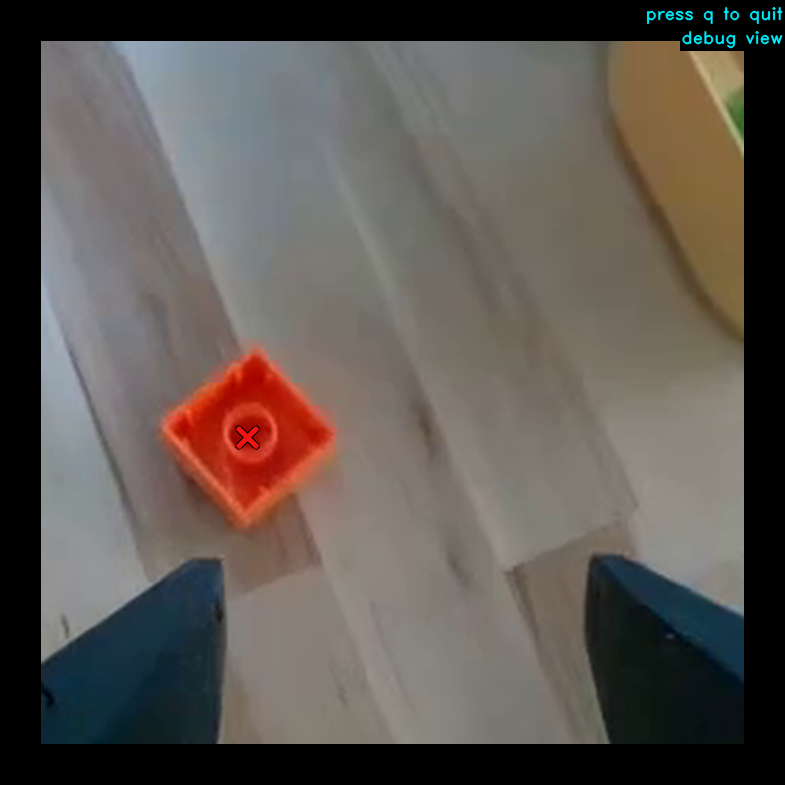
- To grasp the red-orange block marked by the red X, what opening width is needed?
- 3.4 centimeters.
